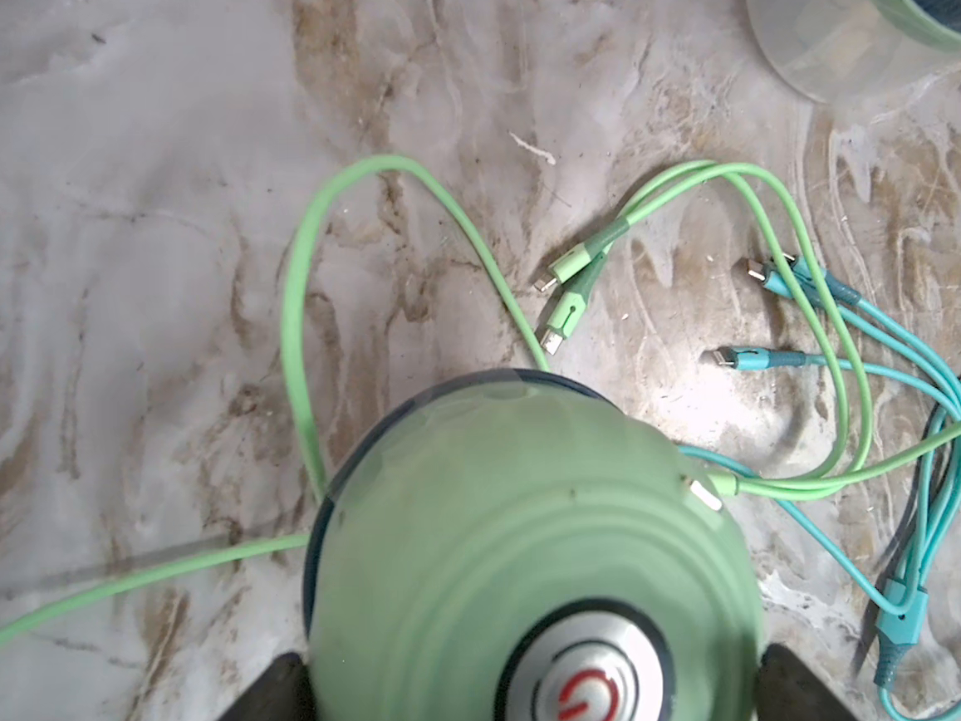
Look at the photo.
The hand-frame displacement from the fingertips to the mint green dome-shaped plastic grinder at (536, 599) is 0.0 centimeters to the right, 2.6 centimeters up and 0.8 centimeters back.
